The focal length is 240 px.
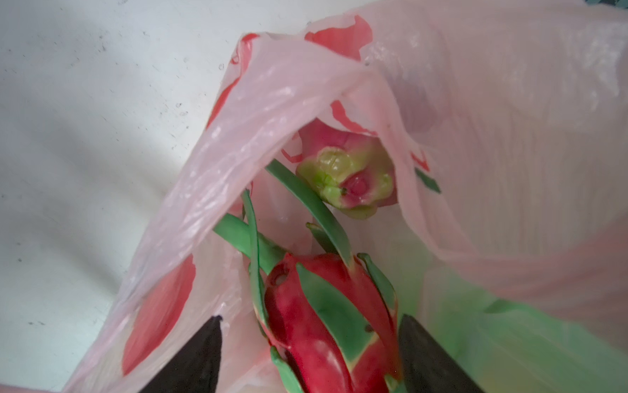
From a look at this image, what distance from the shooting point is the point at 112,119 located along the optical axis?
185 mm

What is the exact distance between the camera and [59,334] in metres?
0.174

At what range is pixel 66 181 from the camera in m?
0.178

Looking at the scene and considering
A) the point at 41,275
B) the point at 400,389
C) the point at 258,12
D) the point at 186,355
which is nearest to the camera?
the point at 186,355

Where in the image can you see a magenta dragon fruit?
(323, 336)

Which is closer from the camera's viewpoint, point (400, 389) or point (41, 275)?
point (400, 389)

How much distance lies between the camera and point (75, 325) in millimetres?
177

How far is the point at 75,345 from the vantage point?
0.578 ft

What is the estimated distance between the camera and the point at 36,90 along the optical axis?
17.6 cm

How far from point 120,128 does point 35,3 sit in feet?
0.347

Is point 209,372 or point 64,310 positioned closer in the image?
point 209,372

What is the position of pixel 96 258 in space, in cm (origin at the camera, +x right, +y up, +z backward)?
(-16.6, -4.4, -18.1)

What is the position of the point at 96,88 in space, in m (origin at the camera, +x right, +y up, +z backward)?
(-0.171, 0.080, -0.184)

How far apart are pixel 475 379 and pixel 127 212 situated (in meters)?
0.297

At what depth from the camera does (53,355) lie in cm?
17.3

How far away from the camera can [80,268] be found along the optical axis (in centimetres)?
17.8

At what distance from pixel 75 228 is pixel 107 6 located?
166mm
